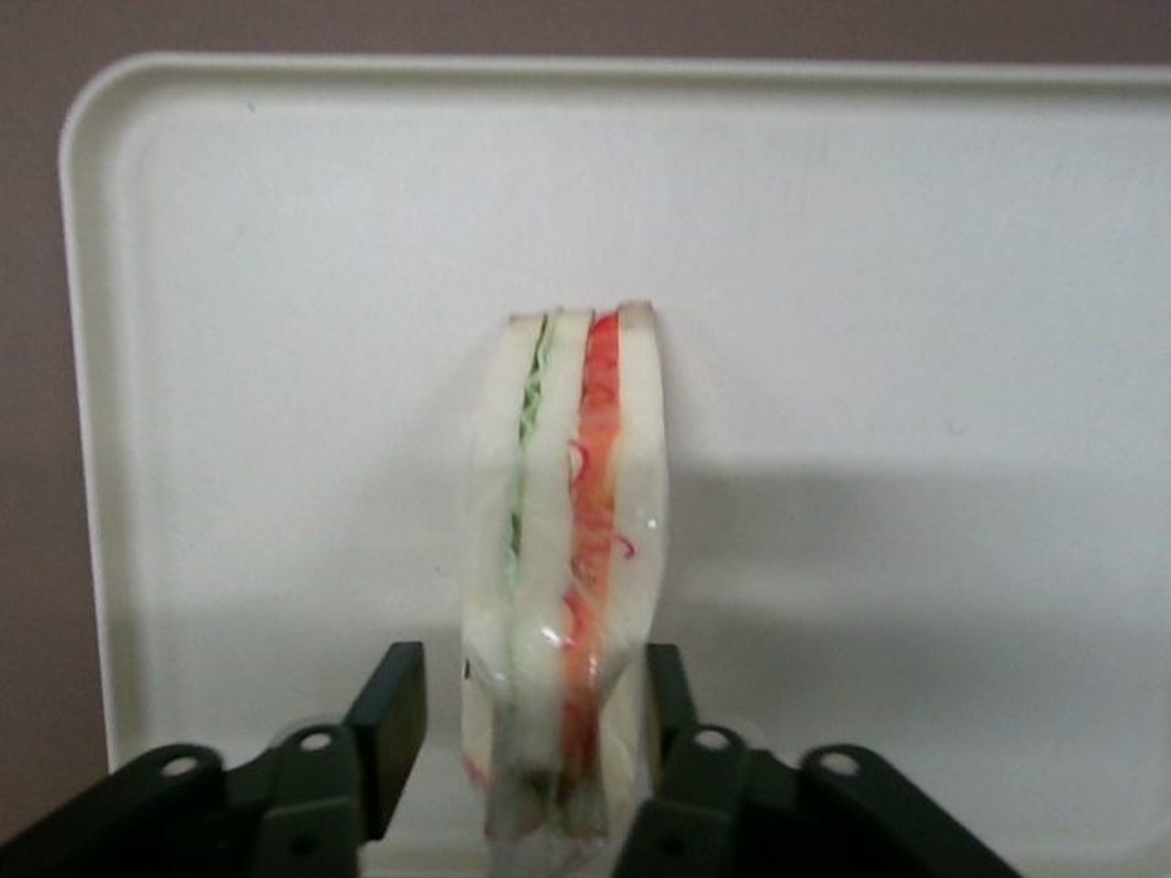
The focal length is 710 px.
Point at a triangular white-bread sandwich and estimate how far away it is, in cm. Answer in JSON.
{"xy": [568, 540], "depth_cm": 15.4}
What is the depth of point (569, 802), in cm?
15.1
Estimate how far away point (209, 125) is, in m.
0.221
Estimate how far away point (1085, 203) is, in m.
0.222
